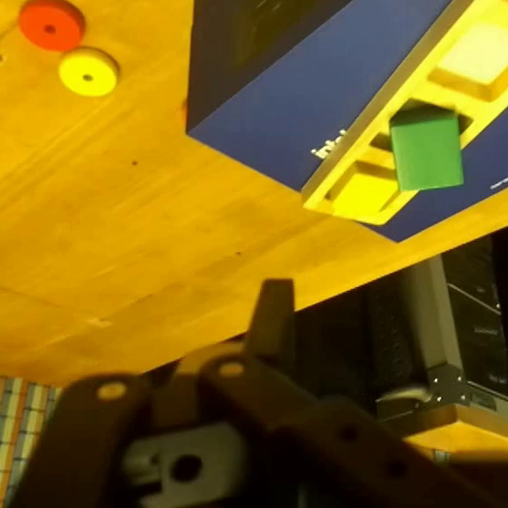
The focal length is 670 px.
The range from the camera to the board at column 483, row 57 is 12 in.
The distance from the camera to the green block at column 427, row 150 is 12 in.
